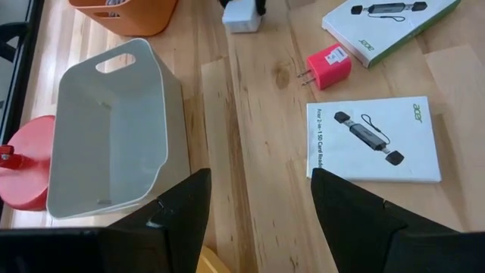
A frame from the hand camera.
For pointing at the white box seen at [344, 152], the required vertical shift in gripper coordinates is down.
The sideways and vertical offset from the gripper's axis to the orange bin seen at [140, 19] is 16.8 centimeters to the left and 9.9 centimeters up.
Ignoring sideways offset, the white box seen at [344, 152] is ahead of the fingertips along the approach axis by 13.5 centimeters.
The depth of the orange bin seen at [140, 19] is 36.9 centimeters.
